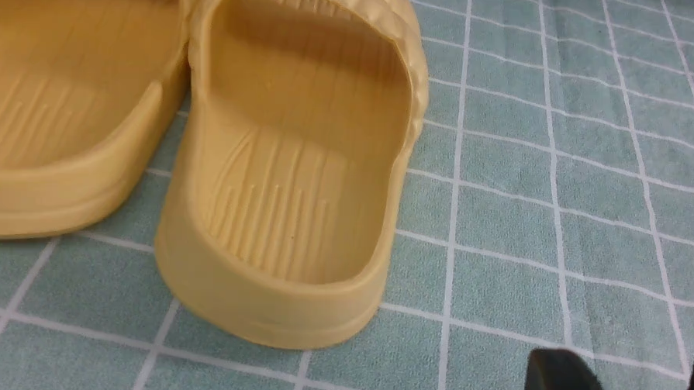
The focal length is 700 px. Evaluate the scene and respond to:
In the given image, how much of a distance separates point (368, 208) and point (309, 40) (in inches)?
4.23

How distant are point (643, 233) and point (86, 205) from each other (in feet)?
0.802

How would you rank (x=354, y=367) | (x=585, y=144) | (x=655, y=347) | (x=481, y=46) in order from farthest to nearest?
(x=481, y=46)
(x=585, y=144)
(x=655, y=347)
(x=354, y=367)

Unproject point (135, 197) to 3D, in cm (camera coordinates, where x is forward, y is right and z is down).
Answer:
(27.5, -8.2, 0.1)

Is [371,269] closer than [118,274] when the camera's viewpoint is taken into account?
Yes

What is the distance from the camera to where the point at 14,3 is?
0.315 m

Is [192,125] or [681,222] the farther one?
[681,222]

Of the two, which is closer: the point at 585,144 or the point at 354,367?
the point at 354,367

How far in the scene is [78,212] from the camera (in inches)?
9.60

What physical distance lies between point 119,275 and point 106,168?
0.123ft

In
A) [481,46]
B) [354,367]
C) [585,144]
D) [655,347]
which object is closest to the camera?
[354,367]

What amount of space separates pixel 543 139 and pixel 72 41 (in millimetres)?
232

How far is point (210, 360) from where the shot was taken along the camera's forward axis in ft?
0.754

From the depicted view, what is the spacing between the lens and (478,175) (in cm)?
33.1

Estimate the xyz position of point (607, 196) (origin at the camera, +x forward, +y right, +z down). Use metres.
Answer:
(0.342, 0.128, 0.001)

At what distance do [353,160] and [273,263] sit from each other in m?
0.061

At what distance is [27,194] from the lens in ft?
0.758

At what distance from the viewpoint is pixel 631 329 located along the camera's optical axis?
28.0cm

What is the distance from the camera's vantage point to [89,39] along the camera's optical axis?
317 mm

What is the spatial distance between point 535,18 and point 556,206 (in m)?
0.187

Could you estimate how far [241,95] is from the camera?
0.300 m

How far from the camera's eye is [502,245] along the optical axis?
300 mm

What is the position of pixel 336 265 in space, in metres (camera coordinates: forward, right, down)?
(0.249, -0.004, 0.025)
